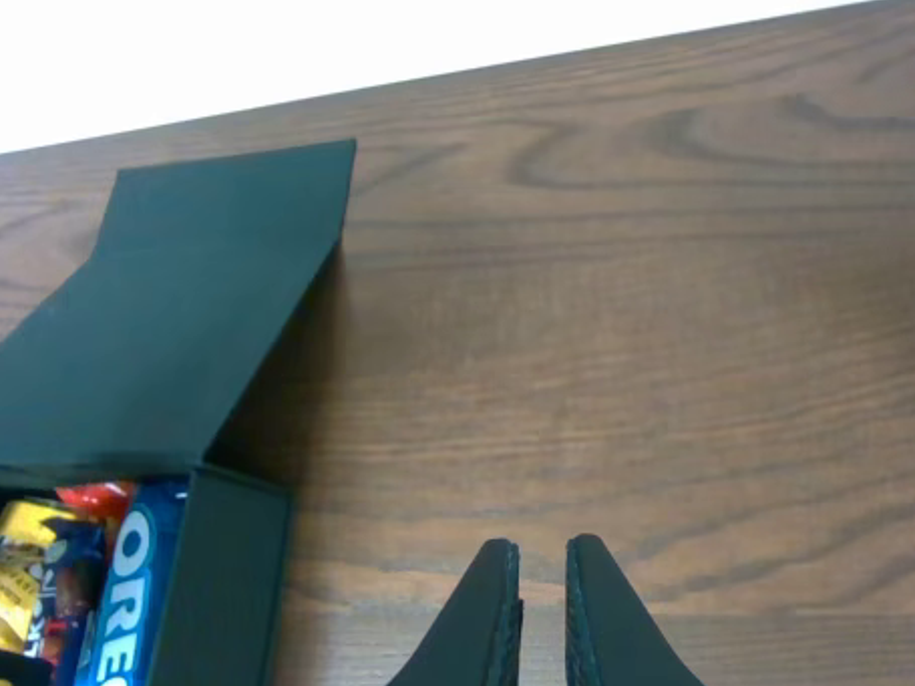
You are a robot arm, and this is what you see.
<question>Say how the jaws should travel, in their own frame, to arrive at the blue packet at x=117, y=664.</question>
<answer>Head 176 mm left, 165 mm down and 120 mm forward.</answer>
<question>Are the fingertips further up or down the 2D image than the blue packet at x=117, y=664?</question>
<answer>In the 2D image, the fingertips appear further up.</answer>
